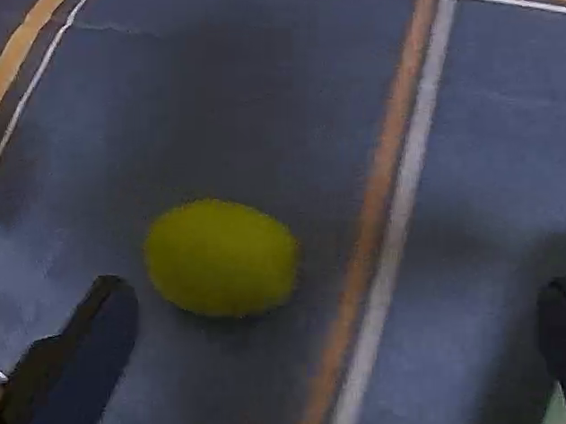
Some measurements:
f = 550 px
### How much jaw opening does the green fruit at (218, 259) require? In meters, please. Number only.
0.050

